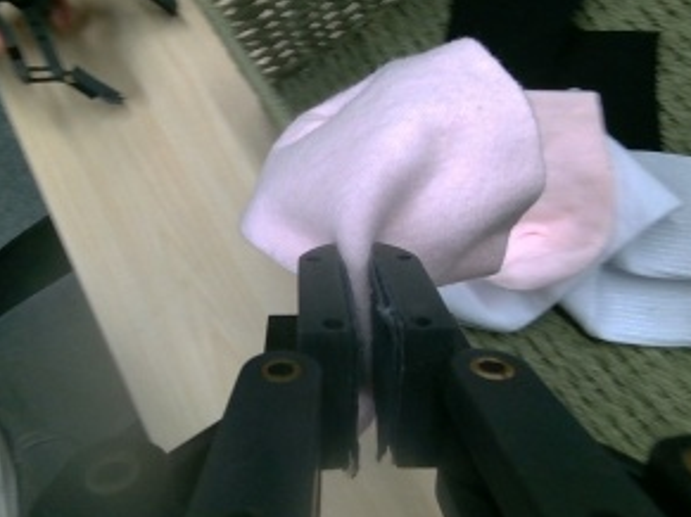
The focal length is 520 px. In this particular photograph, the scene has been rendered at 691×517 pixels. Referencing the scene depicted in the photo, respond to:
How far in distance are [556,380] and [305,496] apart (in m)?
0.265

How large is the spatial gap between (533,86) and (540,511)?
0.294m

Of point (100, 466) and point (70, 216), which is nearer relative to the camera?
point (100, 466)

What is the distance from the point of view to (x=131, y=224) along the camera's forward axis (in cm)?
36.2

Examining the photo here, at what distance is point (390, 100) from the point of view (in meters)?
0.134

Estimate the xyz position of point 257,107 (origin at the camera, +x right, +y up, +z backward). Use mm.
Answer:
(-62, 107, -360)

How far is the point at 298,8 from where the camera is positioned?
299mm

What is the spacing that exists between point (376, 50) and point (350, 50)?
1.8 cm

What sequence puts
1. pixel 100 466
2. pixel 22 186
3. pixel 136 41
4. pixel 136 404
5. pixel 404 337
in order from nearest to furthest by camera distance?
pixel 100 466, pixel 404 337, pixel 136 404, pixel 136 41, pixel 22 186

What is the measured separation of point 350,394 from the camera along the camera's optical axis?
81 mm

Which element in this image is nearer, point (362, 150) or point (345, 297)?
point (345, 297)

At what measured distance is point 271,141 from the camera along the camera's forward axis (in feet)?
1.159

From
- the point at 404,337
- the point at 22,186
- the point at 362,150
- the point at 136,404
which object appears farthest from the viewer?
the point at 22,186

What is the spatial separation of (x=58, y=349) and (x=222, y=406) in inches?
8.47

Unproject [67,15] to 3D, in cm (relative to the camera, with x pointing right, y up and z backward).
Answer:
(-22.6, 19.8, -40.1)

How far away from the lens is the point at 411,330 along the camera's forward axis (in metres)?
0.078

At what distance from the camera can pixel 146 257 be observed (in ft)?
1.160

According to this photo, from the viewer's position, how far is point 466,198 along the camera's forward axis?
13.0 cm

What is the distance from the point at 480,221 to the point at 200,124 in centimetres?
28.6

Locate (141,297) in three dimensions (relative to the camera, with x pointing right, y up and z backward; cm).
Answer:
(-14.2, -2.7, -34.8)

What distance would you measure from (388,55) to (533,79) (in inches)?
3.72

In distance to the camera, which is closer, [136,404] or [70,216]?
[136,404]

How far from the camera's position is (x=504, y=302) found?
0.923 ft
